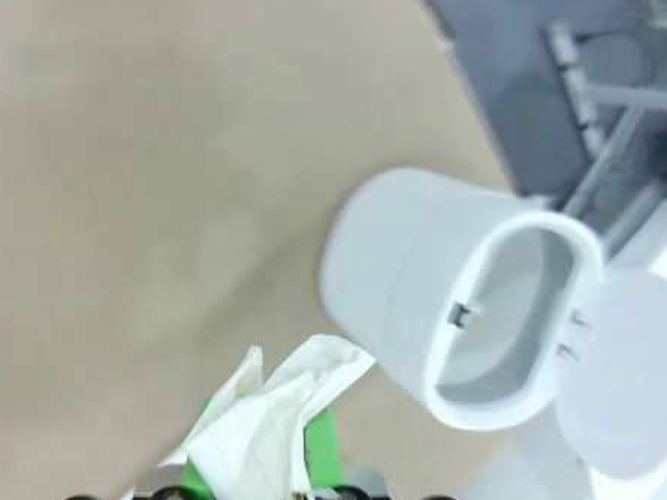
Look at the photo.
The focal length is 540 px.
What is the range offset of the spot at (x=663, y=256) behind the white bin near (x=455, y=313)?
=> Taking the white bin near (x=455, y=313) as the reference, the spot at (x=663, y=256) is farther away by 347 millimeters.
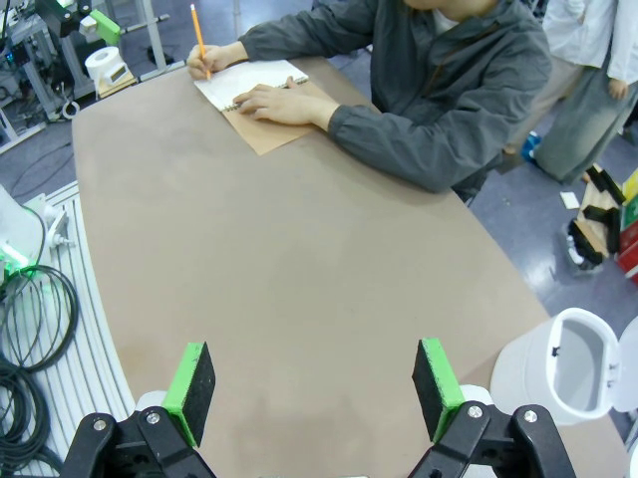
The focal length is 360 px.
What is the range offset of the table near (x=300, y=250) behind the spot at (x=536, y=454)?
=> Taking the spot at (x=536, y=454) as the reference, the table near (x=300, y=250) is farther away by 461 millimeters.
